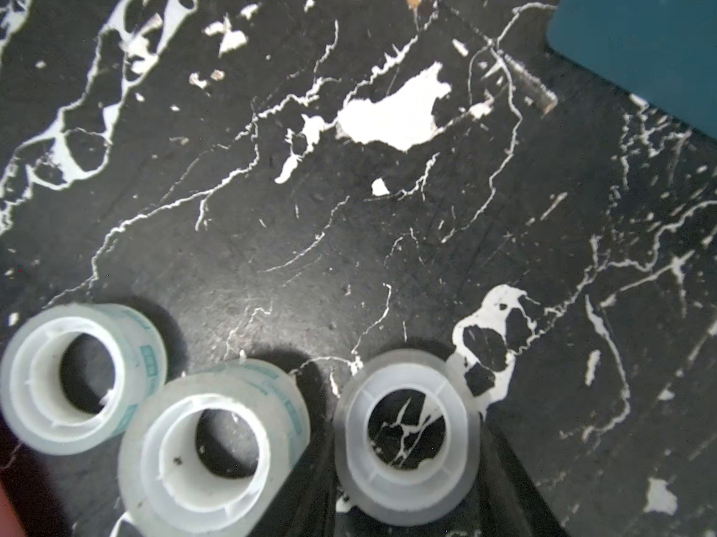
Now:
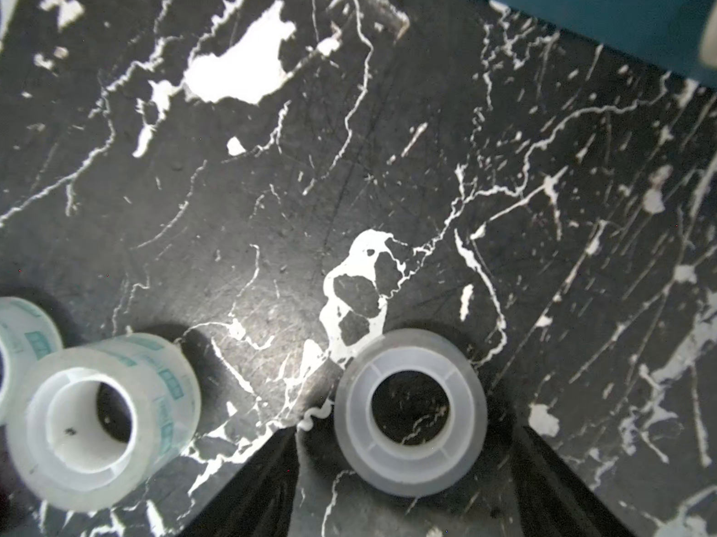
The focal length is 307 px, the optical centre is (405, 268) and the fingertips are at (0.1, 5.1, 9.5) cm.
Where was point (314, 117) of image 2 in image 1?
[461, 172]
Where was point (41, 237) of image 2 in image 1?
[163, 248]
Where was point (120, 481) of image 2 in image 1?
[239, 525]
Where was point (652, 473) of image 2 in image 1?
out of view
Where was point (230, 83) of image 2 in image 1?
[382, 128]
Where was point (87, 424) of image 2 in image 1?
[190, 453]
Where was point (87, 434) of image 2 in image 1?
[190, 464]
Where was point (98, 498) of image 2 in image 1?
out of view
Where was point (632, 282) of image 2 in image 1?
out of view
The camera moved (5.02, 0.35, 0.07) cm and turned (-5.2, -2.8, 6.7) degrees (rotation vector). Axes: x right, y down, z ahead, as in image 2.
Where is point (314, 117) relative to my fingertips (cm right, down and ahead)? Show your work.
In image 1: (461, 172)
Lens distortion: small
With the camera's turn undone = (461, 172) rotated by (5.2, 2.8, -6.7) degrees = (465, 132)
Shift in x = 465 - 314 = 151 px
Pixels from centre = 465 - 405 = 60 px
Depth = (focal length * move right - pixels from centre * move ahead) / shift = (307 * 5.02 - 60 * 0.07) / 151 = (1541.14 - 4.2) / 151 = 1536.94 / 151 = 10.2 cm
Right of the camera ≈ -3.0 cm
Down from the camera ≈ -4.7 cm
From the fingertips = (right, down, depth) - fingertips = (-3.0, -4.7, 10.2) - (0.1, 5.1, 9.5) = (-3.1, -9.8, 0.7) cm
Would the fingertips close on that exact spot? no
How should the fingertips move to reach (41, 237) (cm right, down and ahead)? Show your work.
In image 1: (163, 248)
Lens distortion: small
With the camera's turn undone = (163, 248) rotated by (5.2, 2.8, -6.7) degrees = (183, 248)
Shift in x = 183 - 41 = 142 px
Pixels from centre = 183 - 405 = -222 px
Depth = (focal length * move right - pixels from centre * move ahead) / shift = (307 * 5.02 - (-222) * 0.07) / 142 = (1541.14 - (-15.54)) / 142 = 1556.68 / 142 = 11.0 cm
Right of the camera = (x - centre x) * depth / focal length = (41 - 405) * 11.0 / 307 = -13.0 cm
Down from the camera = (y - centre y) * depth / focal length = (237 - 268) * 11.0 / 307 = -1.1 cm
From the fingertips = (right, down, depth) - fingertips = (-13.0, -1.1, 11.0) - (0.1, 5.1, 9.5) = (-13.1, -6.2, 1.5) cm
Would the fingertips close on that exact spot? no
